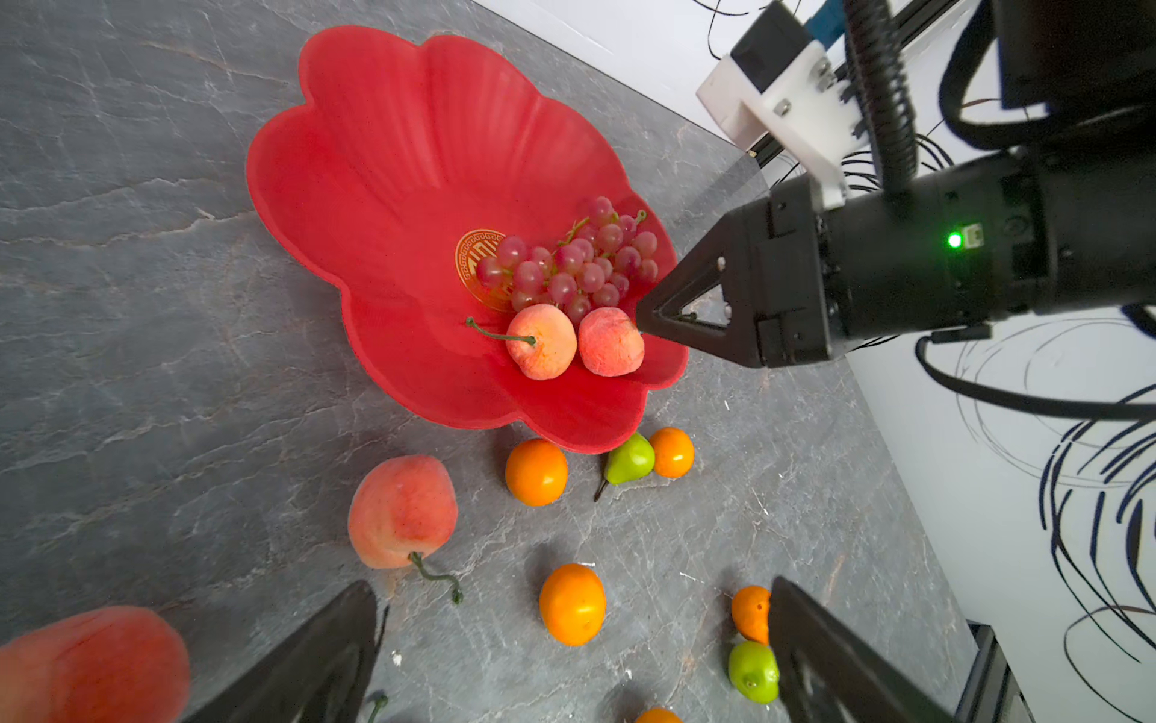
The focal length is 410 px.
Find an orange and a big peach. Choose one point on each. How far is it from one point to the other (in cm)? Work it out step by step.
Orange: at (572, 600), depth ≈ 19.0 cm
Big peach: at (403, 510), depth ≈ 15.2 cm
Gap in the image plane ≈ 8.2 cm
Depth gap = 19.0 − 15.2 = 3.8 cm
Straight-line distance = √(gap in the image plane² + depth gap²) = √(8.2² + 3.8²) = 9.0 cm
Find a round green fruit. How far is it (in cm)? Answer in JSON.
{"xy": [752, 669], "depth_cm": 24.4}
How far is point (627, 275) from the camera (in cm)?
28.8
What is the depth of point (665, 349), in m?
0.274
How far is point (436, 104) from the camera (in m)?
0.253
